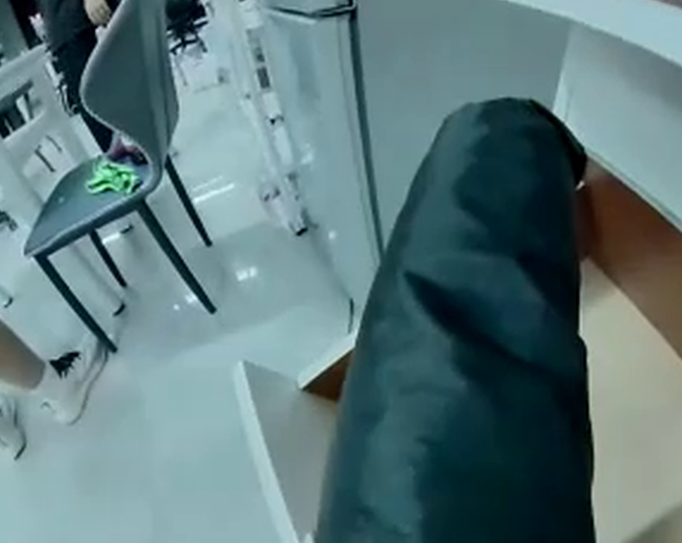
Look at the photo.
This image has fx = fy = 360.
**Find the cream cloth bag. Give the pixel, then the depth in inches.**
No cream cloth bag in this image.

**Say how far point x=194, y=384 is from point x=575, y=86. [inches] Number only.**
40.6

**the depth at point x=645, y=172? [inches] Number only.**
6.2

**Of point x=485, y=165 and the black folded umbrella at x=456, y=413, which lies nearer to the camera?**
black folded umbrella at x=456, y=413

